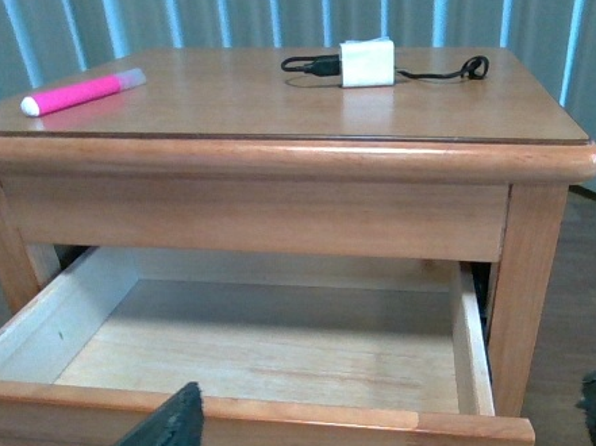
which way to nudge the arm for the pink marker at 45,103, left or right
Left.

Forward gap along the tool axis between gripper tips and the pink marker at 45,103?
Around 35.5 centimetres.

